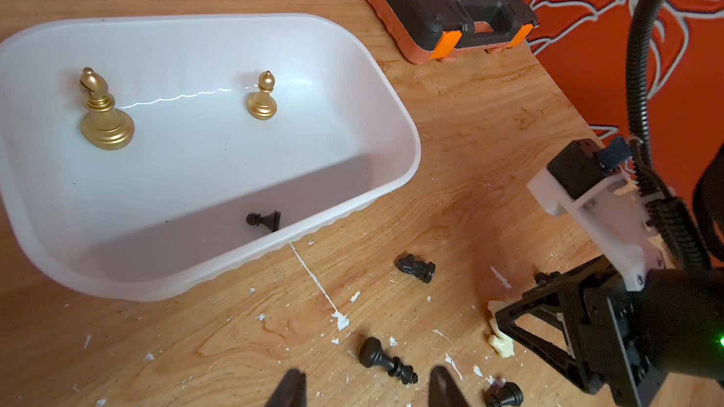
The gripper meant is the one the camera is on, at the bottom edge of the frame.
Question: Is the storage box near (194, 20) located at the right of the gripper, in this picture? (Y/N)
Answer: N.

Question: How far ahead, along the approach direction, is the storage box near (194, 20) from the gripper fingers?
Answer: Still 0.192 m.

